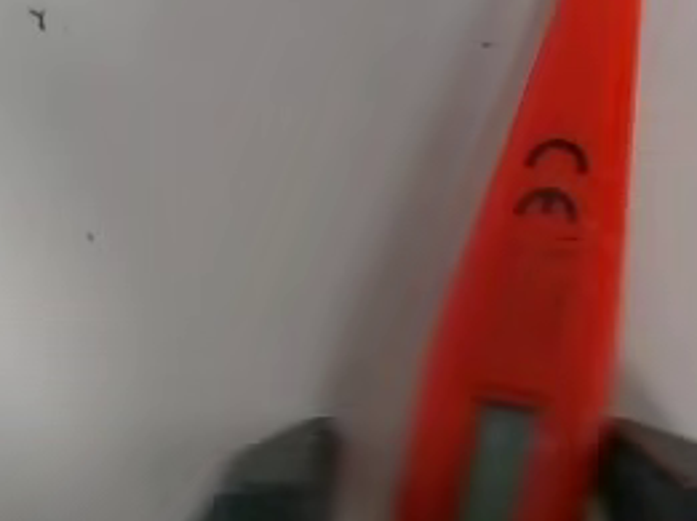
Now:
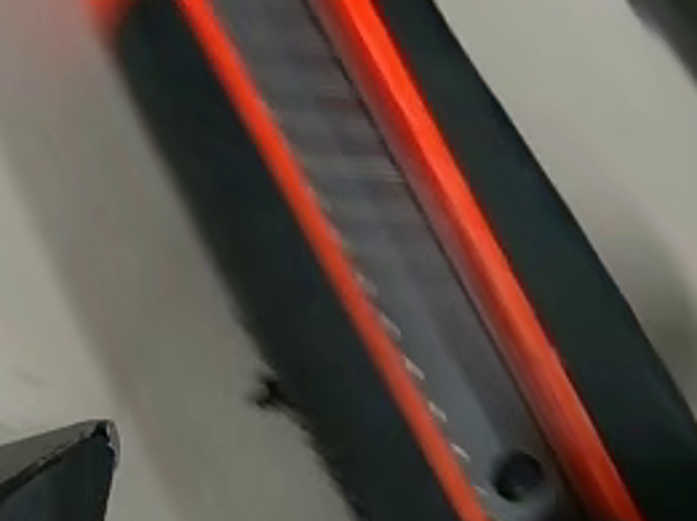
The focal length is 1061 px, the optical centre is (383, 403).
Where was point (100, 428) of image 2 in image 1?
on the gripper
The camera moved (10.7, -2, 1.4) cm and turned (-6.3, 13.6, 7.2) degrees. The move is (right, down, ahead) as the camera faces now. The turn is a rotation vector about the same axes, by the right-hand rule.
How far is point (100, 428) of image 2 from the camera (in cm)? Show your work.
Match in image 1: it moves with the camera, so can't triangulate
Estimated depth ≈ 10.2 cm
